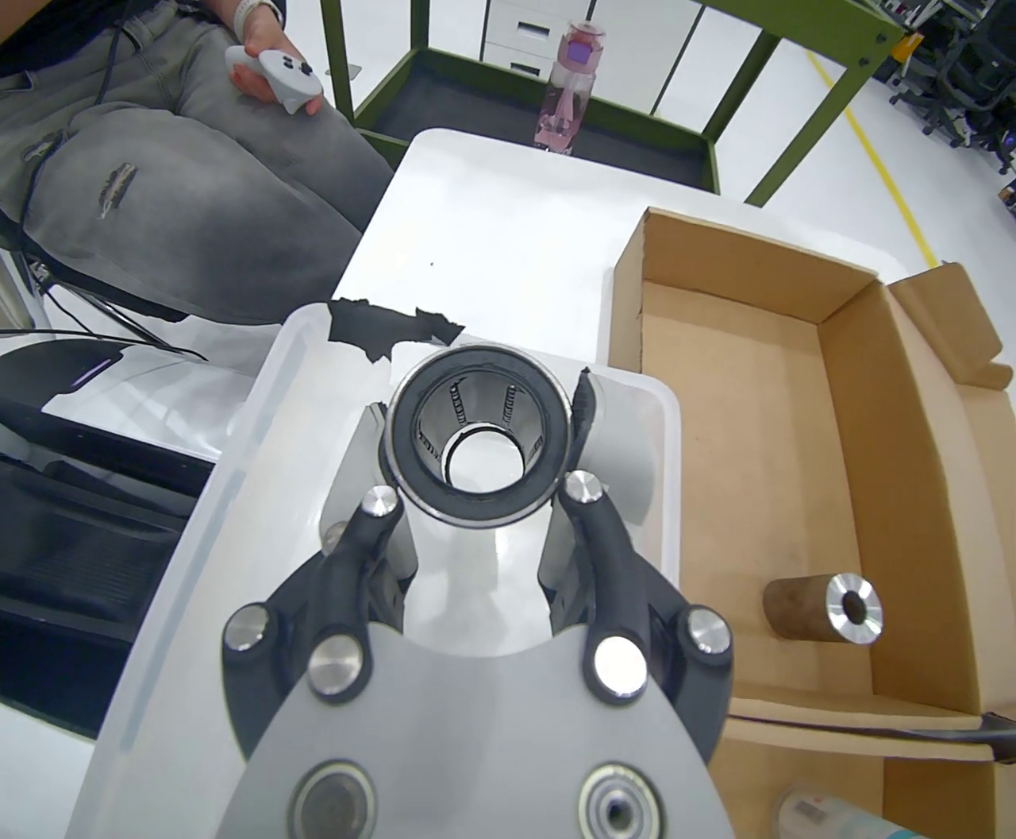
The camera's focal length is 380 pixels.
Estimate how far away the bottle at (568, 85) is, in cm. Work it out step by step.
Physical size ≈ 7.1 cm
Endpoints: (549, 80), (590, 92)
Apparent size = √((590 − 549)² + (92 − 80)²) = 43 px
Distance from the camera = focal length × physical size ÷ apparent size = 380 × 7.1 ÷ 43 = 62.7 cm
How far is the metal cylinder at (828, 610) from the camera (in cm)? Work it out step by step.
Physical size ≈ 6.2 cm
Endpoints: (767, 616), (881, 606)
Apparent size = √((881 − 767)² + (616 − 606)²) = 114 px
Distance from the camera = focal length × physical size ÷ apparent size = 380 × 6.2 ÷ 114 = 20.7 cm
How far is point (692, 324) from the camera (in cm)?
33.2
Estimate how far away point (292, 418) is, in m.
0.260
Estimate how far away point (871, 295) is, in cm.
29.8
